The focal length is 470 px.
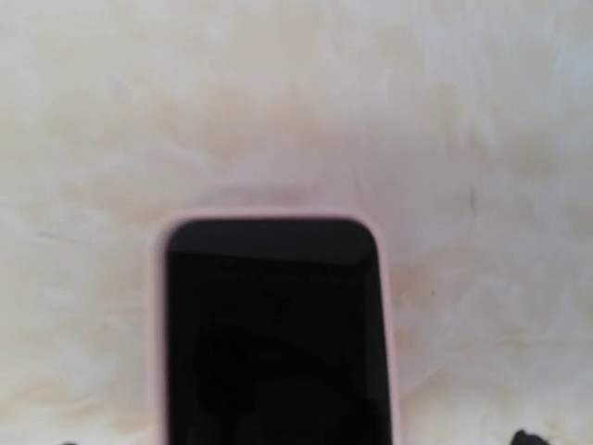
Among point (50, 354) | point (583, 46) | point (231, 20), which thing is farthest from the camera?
point (583, 46)

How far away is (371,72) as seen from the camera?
0.194 meters

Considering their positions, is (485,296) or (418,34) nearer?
(485,296)

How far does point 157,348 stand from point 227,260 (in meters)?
0.039

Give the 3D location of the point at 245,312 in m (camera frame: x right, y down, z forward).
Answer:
(-0.016, 0.031, 0.162)

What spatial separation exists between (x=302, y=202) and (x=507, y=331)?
9.4 cm

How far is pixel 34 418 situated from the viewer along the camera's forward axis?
144 mm

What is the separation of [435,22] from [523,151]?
7.2 cm

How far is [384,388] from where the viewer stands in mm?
161

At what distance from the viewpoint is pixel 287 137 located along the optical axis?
0.595 ft

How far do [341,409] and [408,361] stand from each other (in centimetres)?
3.0

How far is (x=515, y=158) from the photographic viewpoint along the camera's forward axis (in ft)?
0.633

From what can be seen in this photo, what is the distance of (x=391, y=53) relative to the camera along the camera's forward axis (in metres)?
0.198

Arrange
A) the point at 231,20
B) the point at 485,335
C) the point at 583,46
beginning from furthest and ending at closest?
the point at 583,46 → the point at 231,20 → the point at 485,335

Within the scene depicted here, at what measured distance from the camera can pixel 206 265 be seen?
6.48 inches

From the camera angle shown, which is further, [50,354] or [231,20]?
[231,20]

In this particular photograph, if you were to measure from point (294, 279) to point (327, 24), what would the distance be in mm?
112

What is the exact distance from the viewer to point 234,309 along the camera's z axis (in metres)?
0.162

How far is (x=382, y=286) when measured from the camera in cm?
17.1

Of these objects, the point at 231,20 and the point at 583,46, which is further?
the point at 583,46

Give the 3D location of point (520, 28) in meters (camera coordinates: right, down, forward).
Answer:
(0.115, -0.098, 0.214)

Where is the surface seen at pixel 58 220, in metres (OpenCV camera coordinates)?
(-0.085, -0.001, 0.162)
